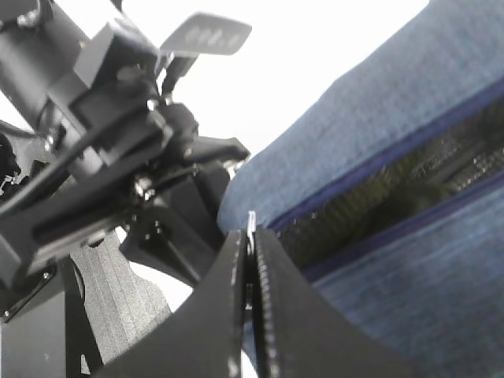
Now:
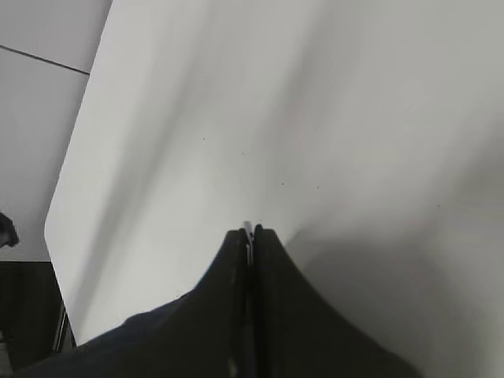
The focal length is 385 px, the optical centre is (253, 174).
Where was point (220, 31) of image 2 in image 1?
out of view
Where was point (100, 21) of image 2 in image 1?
out of view
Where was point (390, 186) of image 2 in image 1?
out of view
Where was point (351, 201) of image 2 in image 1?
out of view
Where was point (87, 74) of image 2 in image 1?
out of view
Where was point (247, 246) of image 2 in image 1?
on the gripper
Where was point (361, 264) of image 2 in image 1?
out of view
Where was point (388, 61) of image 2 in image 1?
out of view
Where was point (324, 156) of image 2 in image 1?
out of view
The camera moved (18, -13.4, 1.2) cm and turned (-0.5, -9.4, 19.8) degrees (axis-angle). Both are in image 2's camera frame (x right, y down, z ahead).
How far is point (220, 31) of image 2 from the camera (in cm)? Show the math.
Same point in image 1: out of view, so can't triangulate
Estimated depth ~ 39.7 cm
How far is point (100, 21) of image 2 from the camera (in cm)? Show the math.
Same point in image 1: out of view, so can't triangulate
Estimated depth ~ 70.0 cm
